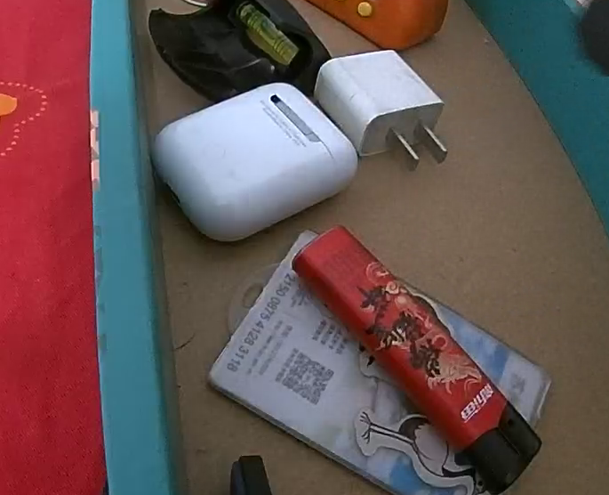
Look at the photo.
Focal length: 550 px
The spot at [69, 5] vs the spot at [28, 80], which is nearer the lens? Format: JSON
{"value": "spot at [28, 80]"}
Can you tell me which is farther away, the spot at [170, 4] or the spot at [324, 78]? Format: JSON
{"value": "spot at [170, 4]"}
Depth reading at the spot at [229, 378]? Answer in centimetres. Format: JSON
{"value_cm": 13.4}
